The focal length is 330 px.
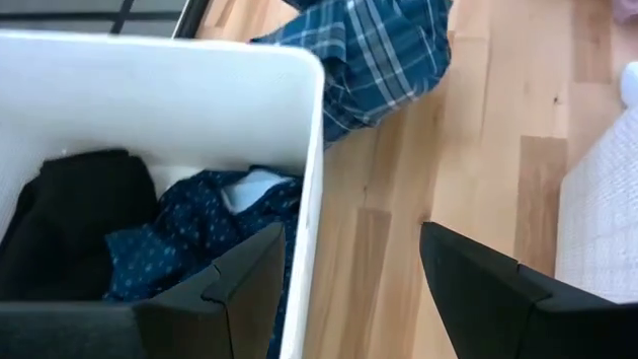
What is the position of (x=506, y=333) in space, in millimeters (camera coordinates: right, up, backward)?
(37, -30, -63)

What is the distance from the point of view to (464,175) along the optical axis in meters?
0.39

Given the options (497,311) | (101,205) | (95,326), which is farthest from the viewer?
(101,205)

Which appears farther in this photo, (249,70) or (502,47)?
(502,47)

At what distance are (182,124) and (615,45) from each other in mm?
514

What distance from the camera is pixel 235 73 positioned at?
24.3cm

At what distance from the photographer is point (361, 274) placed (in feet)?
1.24

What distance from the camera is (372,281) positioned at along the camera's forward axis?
0.37 metres

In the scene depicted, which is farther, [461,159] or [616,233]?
[461,159]

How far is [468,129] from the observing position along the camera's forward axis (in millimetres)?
403

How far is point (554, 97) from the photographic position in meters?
0.39

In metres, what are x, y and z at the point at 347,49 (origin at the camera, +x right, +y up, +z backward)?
(0.027, 0.120, -0.303)

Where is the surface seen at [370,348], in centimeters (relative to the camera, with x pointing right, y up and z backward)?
(5.5, -18.2, -35.0)

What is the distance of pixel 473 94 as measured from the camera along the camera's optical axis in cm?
41.6

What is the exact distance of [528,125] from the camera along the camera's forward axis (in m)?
0.39

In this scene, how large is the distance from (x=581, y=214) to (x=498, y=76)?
0.684 feet

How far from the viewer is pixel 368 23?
0.29 metres

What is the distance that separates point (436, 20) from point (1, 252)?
471 millimetres

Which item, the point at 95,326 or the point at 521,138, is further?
the point at 521,138

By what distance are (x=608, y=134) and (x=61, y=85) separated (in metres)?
0.47

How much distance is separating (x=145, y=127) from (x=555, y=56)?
0.49m

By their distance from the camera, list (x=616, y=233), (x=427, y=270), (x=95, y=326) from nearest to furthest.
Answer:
(x=95, y=326)
(x=427, y=270)
(x=616, y=233)

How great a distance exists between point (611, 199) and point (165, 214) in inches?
16.54
